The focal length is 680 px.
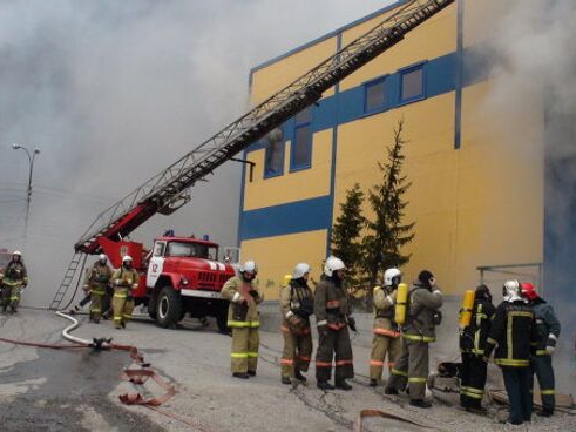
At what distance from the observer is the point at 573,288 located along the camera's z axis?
11.8 metres

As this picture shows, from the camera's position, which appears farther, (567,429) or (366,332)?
(366,332)

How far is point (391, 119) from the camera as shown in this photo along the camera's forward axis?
1824 centimetres

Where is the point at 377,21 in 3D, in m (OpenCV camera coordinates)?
(2.45, -5.34, 18.64)

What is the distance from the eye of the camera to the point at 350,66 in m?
16.0

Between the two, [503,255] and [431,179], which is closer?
[503,255]

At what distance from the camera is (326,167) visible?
2022 centimetres

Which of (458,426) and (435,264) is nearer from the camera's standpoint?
(458,426)

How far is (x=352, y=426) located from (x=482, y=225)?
32.2 feet

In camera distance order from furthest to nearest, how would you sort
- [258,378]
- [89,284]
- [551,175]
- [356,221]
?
[356,221], [89,284], [551,175], [258,378]

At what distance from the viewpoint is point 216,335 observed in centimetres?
1392

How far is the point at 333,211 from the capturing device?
19528mm

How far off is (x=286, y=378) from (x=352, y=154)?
12.1 meters

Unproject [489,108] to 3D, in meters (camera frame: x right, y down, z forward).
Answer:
(4.36, -2.32, 14.57)

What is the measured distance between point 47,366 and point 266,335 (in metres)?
8.40

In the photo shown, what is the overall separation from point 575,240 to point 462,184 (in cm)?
397

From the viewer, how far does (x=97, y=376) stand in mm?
7409

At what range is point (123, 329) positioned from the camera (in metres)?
13.3

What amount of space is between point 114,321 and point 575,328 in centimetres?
851

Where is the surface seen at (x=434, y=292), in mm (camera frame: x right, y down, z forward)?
(1642, 860, 7568)

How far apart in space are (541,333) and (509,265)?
16.6ft

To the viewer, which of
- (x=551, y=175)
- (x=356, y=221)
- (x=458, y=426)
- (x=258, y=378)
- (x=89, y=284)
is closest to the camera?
(x=458, y=426)

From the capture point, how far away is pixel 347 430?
224 inches
